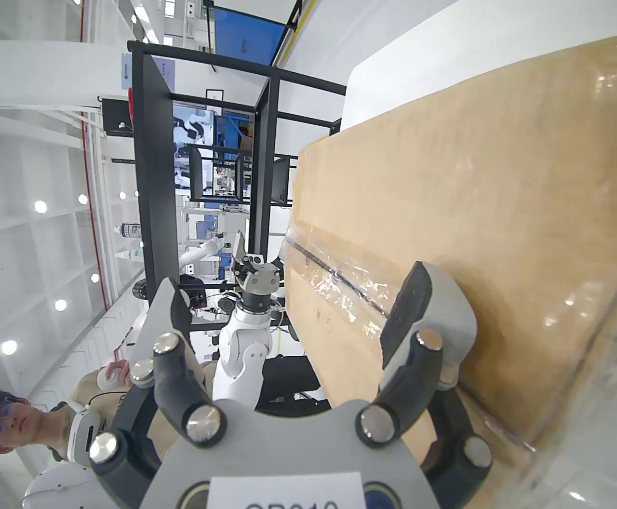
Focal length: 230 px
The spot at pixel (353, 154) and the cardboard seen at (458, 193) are 4.1 inches apart.
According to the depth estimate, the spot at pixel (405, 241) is 5.2 inches from the camera.
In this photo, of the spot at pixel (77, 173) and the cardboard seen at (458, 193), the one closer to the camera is the cardboard seen at (458, 193).
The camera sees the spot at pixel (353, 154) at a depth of 7.3 inches.
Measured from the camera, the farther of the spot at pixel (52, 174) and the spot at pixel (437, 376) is the spot at pixel (52, 174).
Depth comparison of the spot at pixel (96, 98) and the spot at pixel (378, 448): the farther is the spot at pixel (96, 98).
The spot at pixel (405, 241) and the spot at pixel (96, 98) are 173.2 inches apart.
